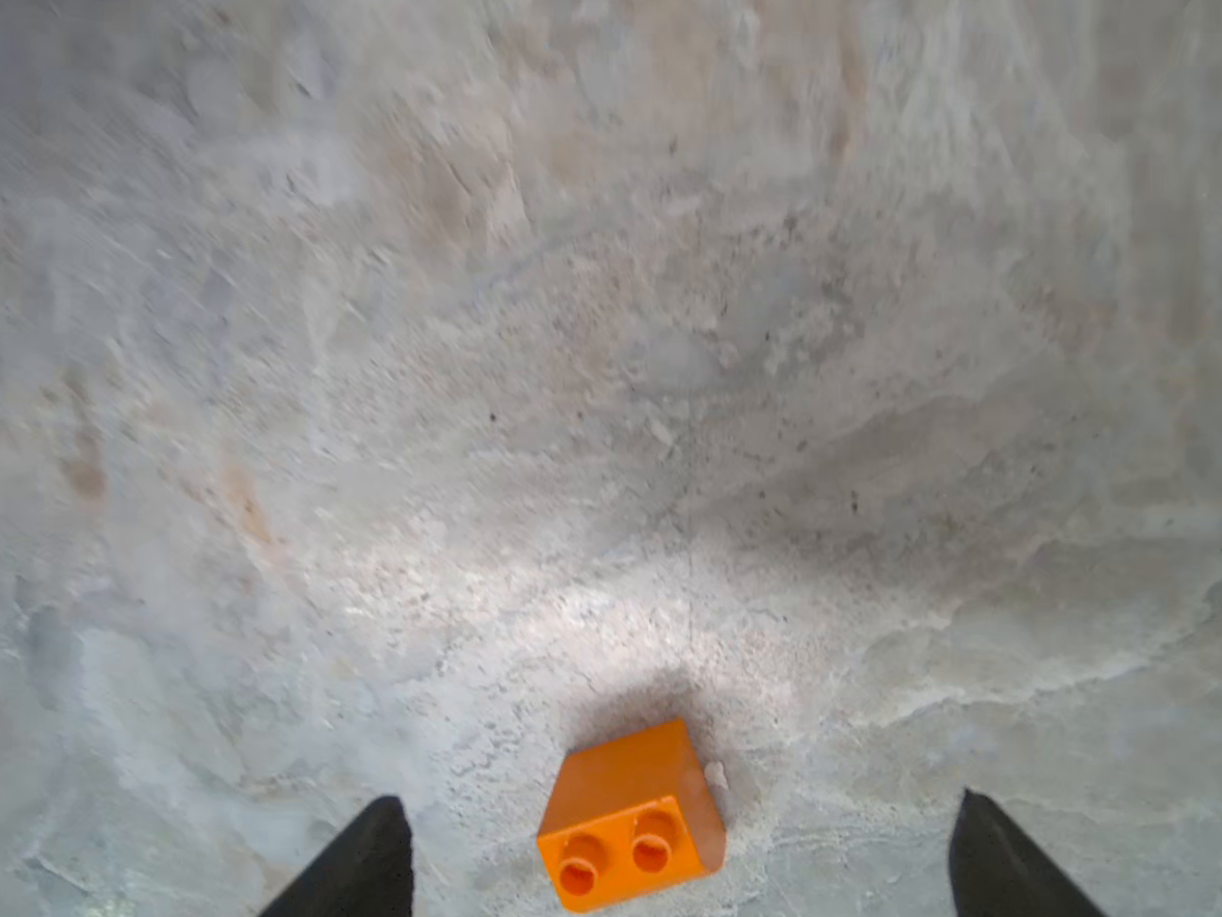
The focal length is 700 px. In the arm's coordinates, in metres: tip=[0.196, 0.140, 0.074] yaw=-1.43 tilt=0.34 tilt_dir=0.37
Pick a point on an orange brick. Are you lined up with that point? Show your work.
Orange brick: at (633, 818)
Going straight down, the gripper lands at: (700, 614)
Error right in the image ≈ -0.013 m
Error up in the image ≈ -0.032 m
Image right, in the arm's axes = (cos(yaw), sin(yaw)) = (cos(-1.43), sin(-1.43)) = (0.140, -0.990)
Image up, in the arm's axes = (-sin(yaw), cos(yaw)) = (0.990, 0.140)
Move = error right × image right + error up × image up = -0.013 × (0.140, -0.990) + (-0.032) × (0.990, 0.140) = (-0.034, 0.008) m
Target = tip + move = (0.196, 0.140) + (-0.034, 0.008) = (0.162, 0.148) m
Distance to move = √((-0.034)² + 0.008²) = 0.035 m
Lined up (within 0.02 m)? 0.035 ≥ 0.02, so no
